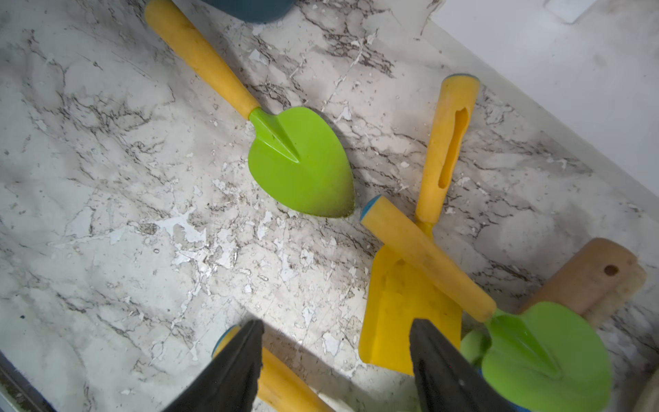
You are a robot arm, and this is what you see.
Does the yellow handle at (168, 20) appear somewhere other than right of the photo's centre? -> Yes
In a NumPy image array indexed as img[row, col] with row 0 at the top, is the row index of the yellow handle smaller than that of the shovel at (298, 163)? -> Yes
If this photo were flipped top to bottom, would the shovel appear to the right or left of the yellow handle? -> Right
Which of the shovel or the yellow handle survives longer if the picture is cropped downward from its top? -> The shovel
